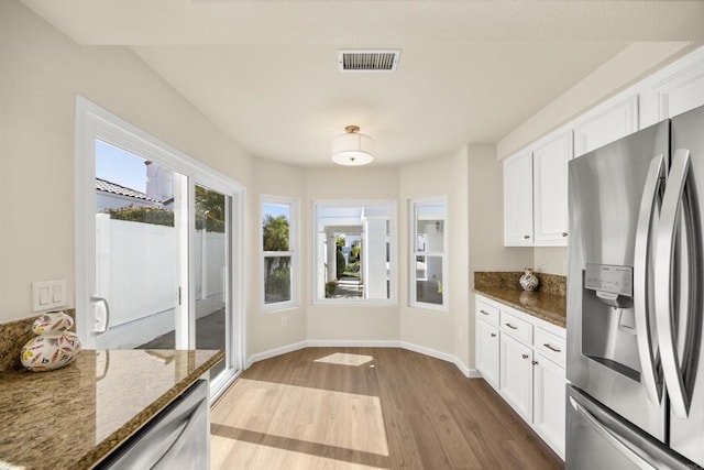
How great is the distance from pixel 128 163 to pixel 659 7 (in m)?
2.55

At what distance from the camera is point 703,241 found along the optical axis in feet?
3.18

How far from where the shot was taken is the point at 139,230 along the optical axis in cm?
209

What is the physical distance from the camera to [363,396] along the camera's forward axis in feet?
9.96

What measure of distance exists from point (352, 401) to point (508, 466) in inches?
50.7

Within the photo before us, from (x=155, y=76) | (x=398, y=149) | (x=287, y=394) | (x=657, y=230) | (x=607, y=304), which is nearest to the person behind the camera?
(x=657, y=230)

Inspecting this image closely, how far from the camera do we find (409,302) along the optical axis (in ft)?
14.6

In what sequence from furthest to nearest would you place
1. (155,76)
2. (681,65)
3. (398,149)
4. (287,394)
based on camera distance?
1. (398,149)
2. (287,394)
3. (155,76)
4. (681,65)

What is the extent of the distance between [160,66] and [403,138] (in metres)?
2.09

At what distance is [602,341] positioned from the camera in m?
1.35

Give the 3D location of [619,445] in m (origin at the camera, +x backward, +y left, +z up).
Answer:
(-1.21, -0.96, -0.75)

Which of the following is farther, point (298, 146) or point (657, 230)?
point (298, 146)

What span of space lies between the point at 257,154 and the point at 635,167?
137 inches

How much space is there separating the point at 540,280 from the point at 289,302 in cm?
288

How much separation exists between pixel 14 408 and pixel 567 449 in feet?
6.80

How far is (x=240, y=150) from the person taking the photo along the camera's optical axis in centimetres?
358

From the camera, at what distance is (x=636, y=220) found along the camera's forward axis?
118 cm

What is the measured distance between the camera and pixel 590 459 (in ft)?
4.53

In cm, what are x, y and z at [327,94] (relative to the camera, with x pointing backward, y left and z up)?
(-235, 17, 97)

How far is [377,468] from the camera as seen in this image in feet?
6.84

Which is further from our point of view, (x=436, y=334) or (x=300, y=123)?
(x=436, y=334)

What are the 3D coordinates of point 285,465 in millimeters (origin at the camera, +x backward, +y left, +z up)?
(-2121, 416, -1436)

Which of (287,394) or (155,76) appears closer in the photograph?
(155,76)
